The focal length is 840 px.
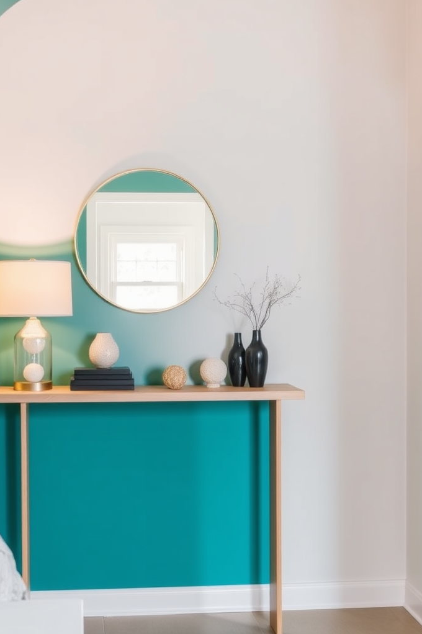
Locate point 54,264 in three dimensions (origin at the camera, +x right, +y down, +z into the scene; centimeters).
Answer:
(-59, -20, 322)

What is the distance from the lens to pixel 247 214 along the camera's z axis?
11.8 feet

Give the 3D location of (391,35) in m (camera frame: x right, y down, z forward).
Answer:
(0.76, -1.19, 3.67)

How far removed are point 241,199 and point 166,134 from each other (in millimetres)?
413

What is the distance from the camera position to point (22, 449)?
126 inches

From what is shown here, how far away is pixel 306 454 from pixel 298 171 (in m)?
1.21

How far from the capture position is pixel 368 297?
365 cm

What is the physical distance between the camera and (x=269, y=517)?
359 cm

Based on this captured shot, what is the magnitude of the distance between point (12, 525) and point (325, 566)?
4.43 ft

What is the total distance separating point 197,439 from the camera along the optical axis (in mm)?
3559

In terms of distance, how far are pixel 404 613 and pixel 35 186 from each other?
2.36 meters

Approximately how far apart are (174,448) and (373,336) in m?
0.98

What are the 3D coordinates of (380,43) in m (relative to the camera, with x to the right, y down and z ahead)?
(0.72, -1.15, 3.66)

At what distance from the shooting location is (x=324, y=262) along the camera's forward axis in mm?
3633

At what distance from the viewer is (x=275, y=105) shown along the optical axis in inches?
142

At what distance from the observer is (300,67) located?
11.9 ft

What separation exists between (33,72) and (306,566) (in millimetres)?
2360

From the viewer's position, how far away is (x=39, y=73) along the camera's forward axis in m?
3.49
